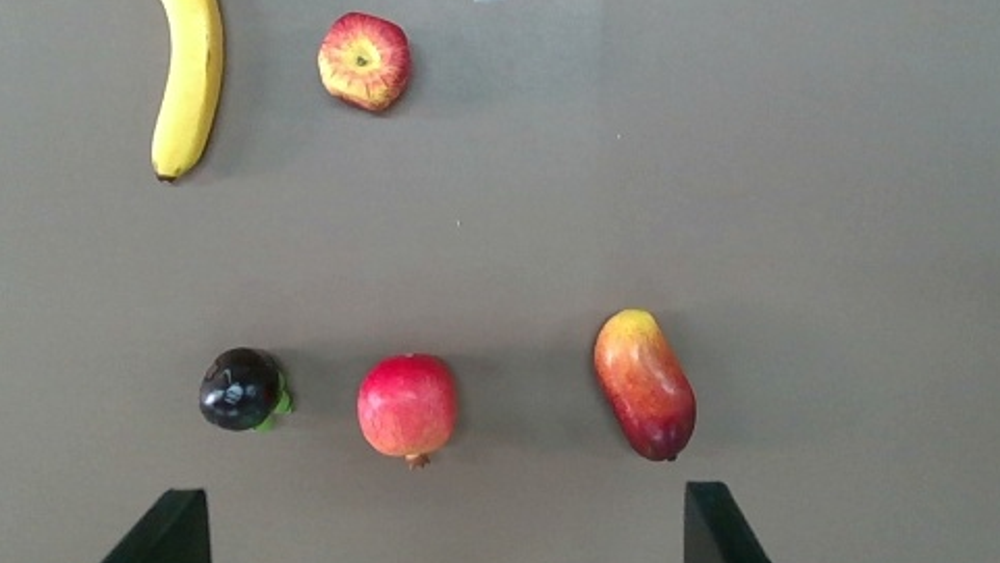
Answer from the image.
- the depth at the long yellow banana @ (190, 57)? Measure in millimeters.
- about 603 millimeters
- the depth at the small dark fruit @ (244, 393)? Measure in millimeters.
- about 606 millimeters
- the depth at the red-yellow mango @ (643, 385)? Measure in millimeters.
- about 606 millimeters
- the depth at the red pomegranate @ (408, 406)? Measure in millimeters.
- about 598 millimeters
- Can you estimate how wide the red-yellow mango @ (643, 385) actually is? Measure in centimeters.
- about 6.0 centimeters
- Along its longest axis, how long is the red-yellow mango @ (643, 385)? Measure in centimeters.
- about 11.3 centimeters
